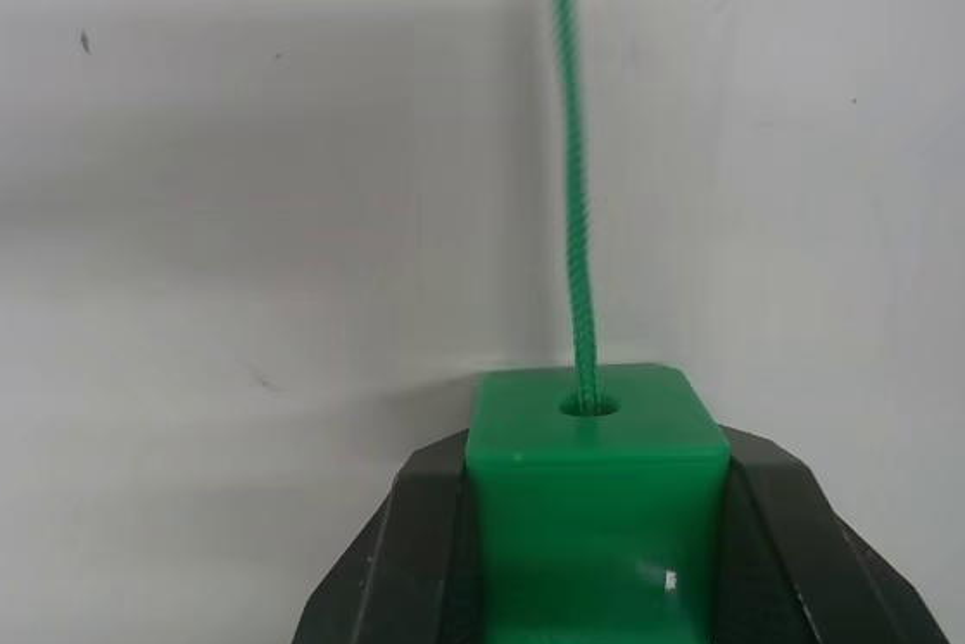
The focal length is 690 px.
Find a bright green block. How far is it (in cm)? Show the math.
Position in the image: (599, 506)
Edge pixels: (479, 518), (717, 509)
Size in the image = √((717 - 479)² + (518 - 509)²) = 238 px
True size ≈ 2.6 cm
Depth = focal length · true size / size in the image = 690 · 2.6 / 238 = 7.5 cm
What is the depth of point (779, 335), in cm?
9.3
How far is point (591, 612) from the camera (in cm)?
8.0
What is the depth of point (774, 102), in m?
0.083
